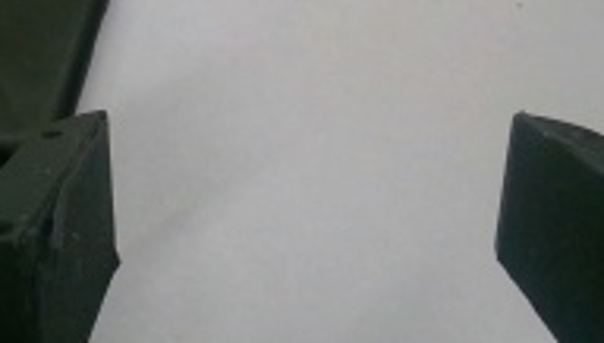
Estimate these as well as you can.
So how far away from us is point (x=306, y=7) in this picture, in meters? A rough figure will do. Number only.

0.20

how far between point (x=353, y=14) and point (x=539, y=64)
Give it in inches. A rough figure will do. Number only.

3

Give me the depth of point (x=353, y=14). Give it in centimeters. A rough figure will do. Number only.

21

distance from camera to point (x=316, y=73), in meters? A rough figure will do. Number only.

0.19

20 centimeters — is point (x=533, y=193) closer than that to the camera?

yes

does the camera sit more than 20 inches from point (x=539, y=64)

no

